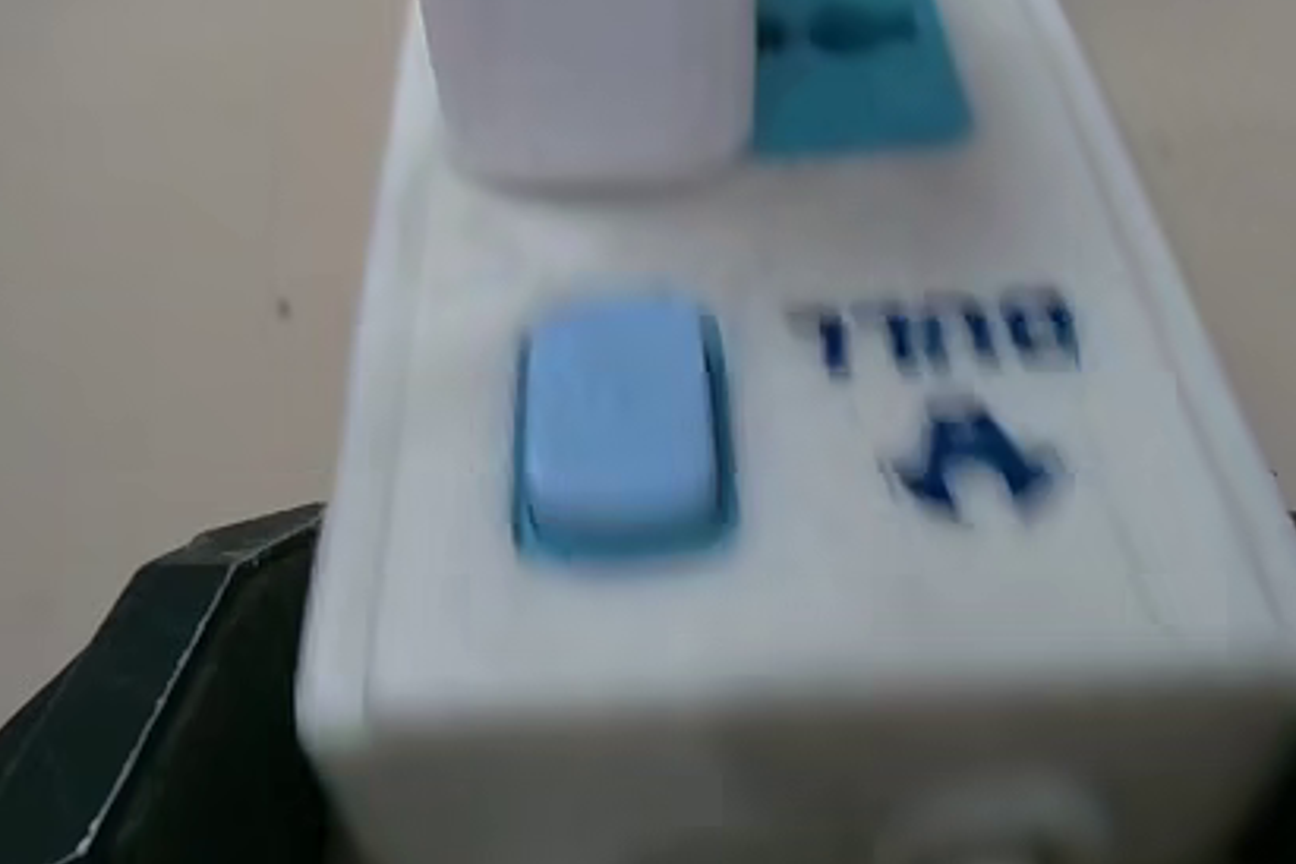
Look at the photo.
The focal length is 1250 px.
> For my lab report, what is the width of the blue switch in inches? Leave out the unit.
0.5
